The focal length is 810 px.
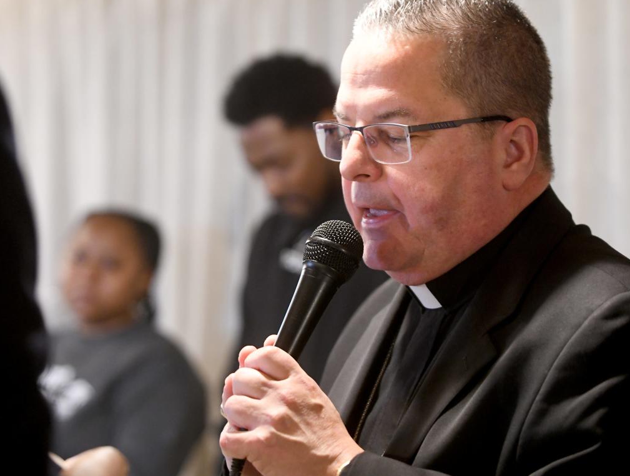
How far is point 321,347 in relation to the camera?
2037mm

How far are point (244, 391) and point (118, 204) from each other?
2.74 metres

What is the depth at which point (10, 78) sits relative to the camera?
4.00m

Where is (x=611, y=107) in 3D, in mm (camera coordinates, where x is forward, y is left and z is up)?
(2253, -832, 366)

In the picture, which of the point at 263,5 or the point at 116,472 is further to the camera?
the point at 263,5

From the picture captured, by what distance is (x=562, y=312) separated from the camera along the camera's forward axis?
1.08 meters

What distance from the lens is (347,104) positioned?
123 centimetres

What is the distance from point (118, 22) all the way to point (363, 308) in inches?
104

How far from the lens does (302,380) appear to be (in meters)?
1.06

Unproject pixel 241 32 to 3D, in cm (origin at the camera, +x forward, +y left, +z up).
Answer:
(336, 30, 85)

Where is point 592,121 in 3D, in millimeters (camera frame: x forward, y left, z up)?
(2267, -784, 328)

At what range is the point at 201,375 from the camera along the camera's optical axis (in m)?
3.41

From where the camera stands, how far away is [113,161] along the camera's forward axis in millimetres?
3719

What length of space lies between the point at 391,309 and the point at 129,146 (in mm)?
2536

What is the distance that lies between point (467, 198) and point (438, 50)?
0.22 meters

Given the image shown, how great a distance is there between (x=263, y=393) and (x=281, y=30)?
2.39 metres

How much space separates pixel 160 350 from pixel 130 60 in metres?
1.44

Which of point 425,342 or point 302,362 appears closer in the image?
point 425,342

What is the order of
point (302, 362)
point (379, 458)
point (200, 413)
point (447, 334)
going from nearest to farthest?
1. point (379, 458)
2. point (447, 334)
3. point (302, 362)
4. point (200, 413)

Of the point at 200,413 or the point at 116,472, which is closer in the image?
the point at 116,472

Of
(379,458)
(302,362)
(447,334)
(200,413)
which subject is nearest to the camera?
(379,458)

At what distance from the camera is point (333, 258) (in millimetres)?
1201

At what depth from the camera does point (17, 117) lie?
3971 mm
